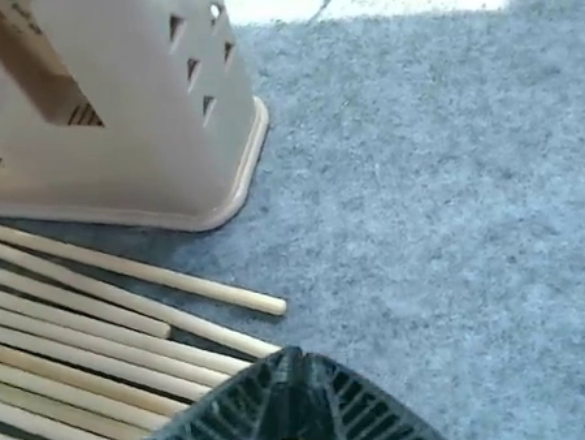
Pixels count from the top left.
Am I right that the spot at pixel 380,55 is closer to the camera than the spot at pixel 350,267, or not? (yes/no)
No.

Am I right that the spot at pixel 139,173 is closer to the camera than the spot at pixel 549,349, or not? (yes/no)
No.

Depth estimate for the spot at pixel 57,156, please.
21.5 centimetres.

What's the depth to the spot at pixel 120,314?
21.6 centimetres.

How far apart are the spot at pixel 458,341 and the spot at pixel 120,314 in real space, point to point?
12.0 centimetres.

